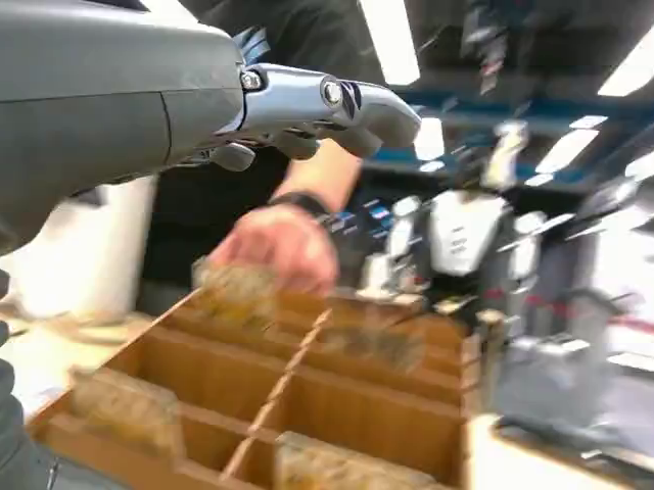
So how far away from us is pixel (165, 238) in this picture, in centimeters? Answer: It's about 78.9 cm away.
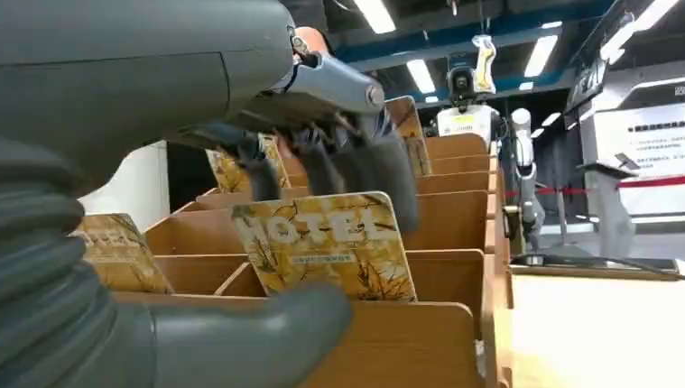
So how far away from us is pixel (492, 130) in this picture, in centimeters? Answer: It's about 188.4 cm away.
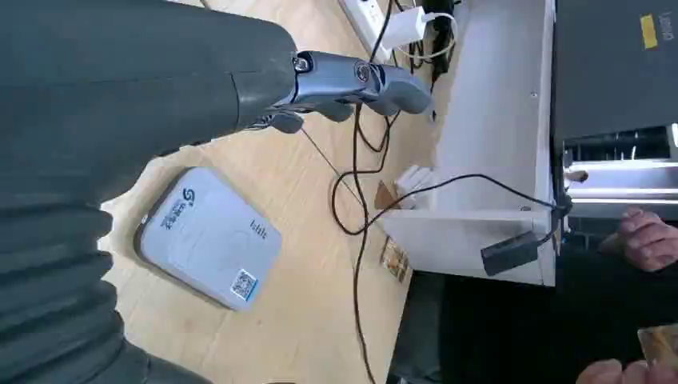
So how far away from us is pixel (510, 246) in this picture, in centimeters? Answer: It's about 48.3 cm away.
